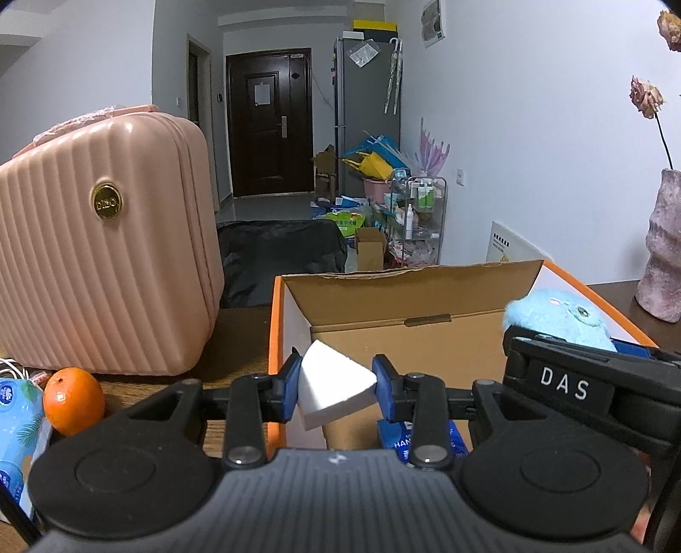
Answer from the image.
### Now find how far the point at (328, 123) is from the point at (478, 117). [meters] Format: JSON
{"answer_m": 3.20}

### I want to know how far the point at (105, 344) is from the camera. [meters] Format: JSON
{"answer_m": 0.23}

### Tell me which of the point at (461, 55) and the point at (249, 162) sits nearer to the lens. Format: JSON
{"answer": "point at (461, 55)"}

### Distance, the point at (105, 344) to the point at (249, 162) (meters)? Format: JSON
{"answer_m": 4.46}

